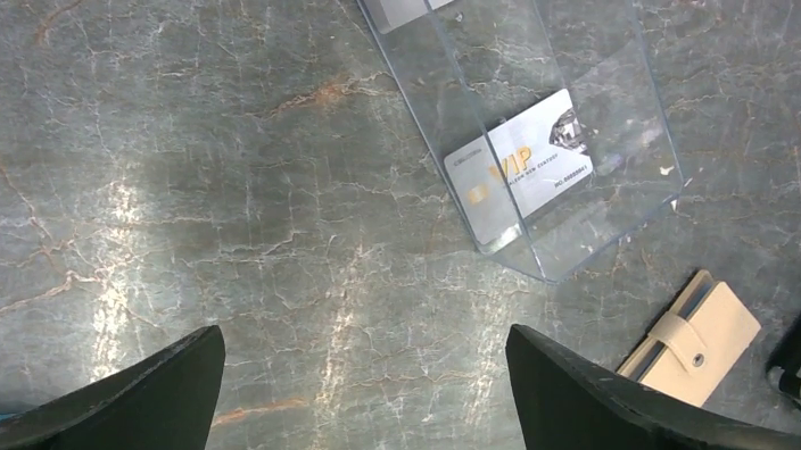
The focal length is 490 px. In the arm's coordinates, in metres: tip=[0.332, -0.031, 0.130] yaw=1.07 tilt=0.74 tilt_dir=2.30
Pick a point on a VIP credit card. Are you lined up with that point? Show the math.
VIP credit card: at (538, 142)
Where the gripper would land if it went straight down: (298, 267)
Error right in the picture ≈ 0.141 m
Error up in the picture ≈ 0.068 m
Picture right, in the arm's axes = (cos(yaw), sin(yaw)) = (cos(1.07), sin(1.07)) = (0.480, 0.877)
Picture up, in the arm's axes = (-sin(yaw), cos(yaw)) = (-0.877, 0.480)
Move = error right × picture right + error up × picture up = 0.141 × (0.480, 0.877) + 0.068 × (-0.877, 0.480) = (0.008, 0.156) m
Goal = tip + move = (0.332, -0.031) + (0.008, 0.156) = (0.340, 0.125) m
Length of the move = √(0.008² + 0.156²) = 0.156 m
Lined up (within 0.02 m)? 0.156 ≥ 0.02, so no
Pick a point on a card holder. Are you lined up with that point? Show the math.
Card holder: at (699, 338)
Where the gripper would land if it went straight down: (298, 267)
Error right in the picture ≈ 0.275 m
Error up in the picture ≈ -0.061 m
Picture right, in the arm's axes = (cos(yaw), sin(yaw)) = (cos(1.07), sin(1.07)) = (0.480, 0.877)
Picture up, in the arm's axes = (-sin(yaw), cos(yaw)) = (-0.877, 0.480)
Move = error right × picture right + error up × picture up = 0.275 × (0.480, 0.877) + (-0.061) × (-0.877, 0.480) = (0.185, 0.212) m
Goal = tip + move = (0.332, -0.031) + (0.185, 0.212) = (0.517, 0.181) m
Length of the move = √(0.185² + 0.212²) = 0.281 m
Lined up (within 0.02 m)? 0.281 ≥ 0.02, so no
